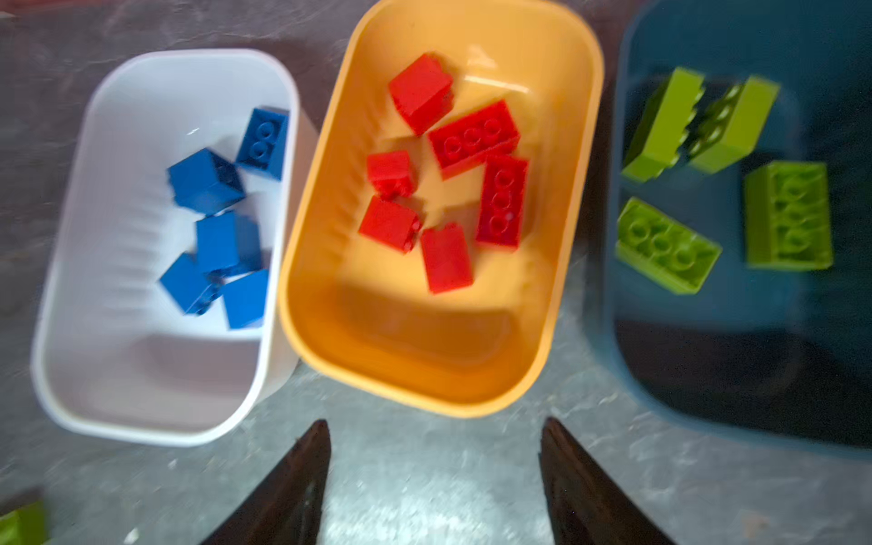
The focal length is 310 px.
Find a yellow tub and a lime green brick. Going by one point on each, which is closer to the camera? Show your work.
Yellow tub: at (449, 353), depth ≈ 23.1 cm
Lime green brick: at (731, 127), depth ≈ 20.1 cm
Comparison: 20.1 < 23.1
Closer to the camera: lime green brick
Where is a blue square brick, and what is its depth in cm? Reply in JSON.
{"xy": [204, 176], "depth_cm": 24.1}
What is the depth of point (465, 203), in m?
0.246
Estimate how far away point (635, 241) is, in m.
0.208
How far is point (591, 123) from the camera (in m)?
0.179
